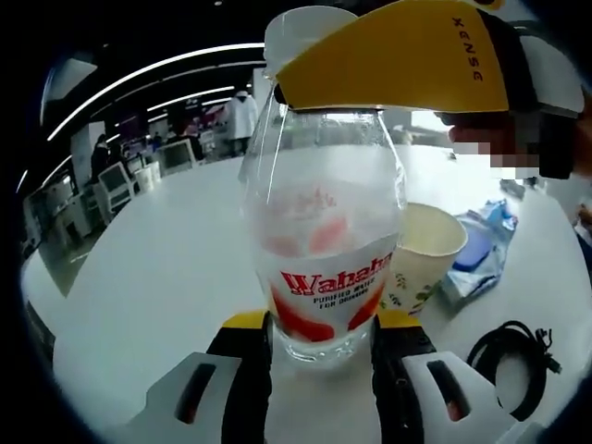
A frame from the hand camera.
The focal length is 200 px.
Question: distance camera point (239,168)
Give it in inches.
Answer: 22.7

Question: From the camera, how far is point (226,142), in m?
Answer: 2.225

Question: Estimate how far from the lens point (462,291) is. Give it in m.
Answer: 0.137

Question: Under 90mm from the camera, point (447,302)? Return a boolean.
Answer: false

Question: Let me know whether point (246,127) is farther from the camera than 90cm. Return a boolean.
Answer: true

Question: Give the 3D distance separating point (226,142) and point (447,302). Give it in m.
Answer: 2.726

